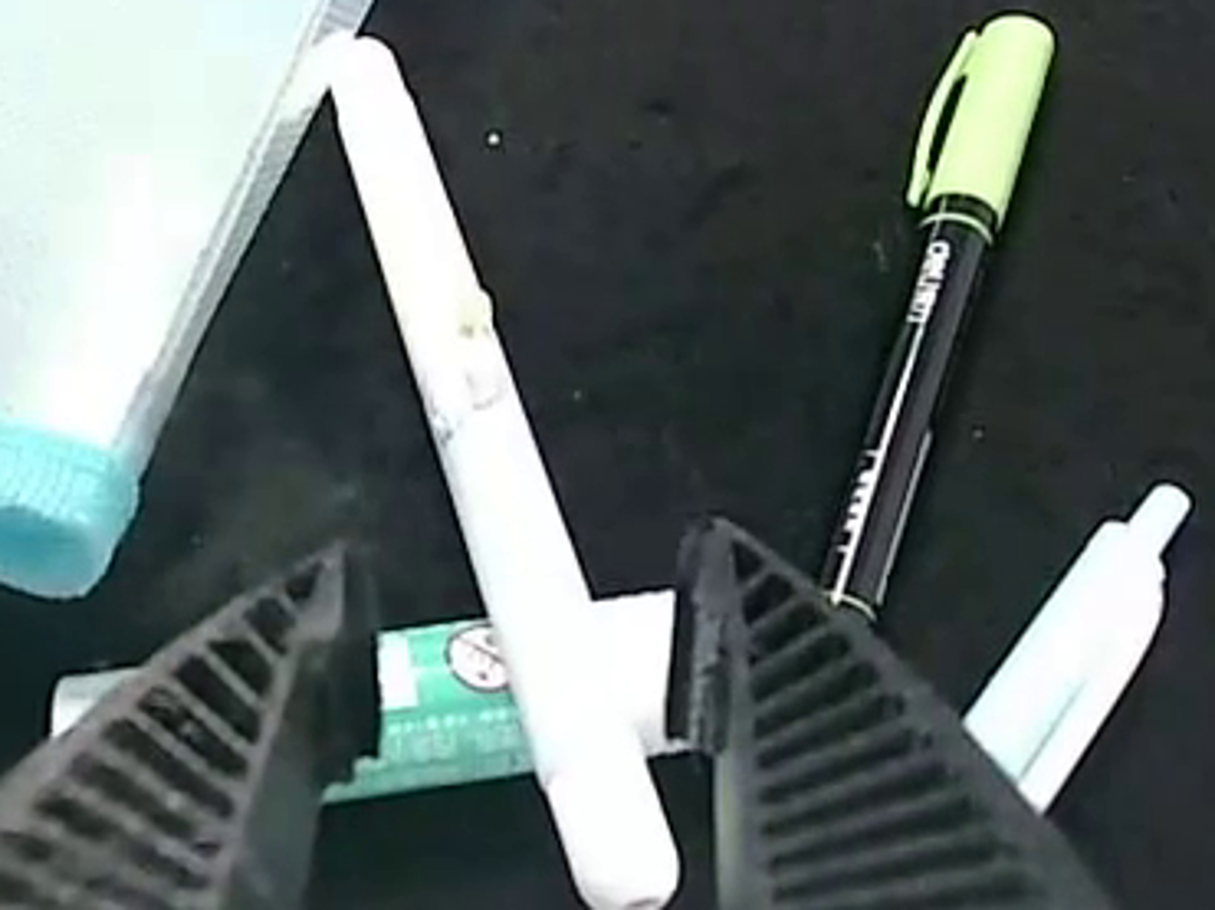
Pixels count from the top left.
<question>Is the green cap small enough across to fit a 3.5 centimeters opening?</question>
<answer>Yes.</answer>
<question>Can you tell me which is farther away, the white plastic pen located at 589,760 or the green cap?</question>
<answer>green cap</answer>
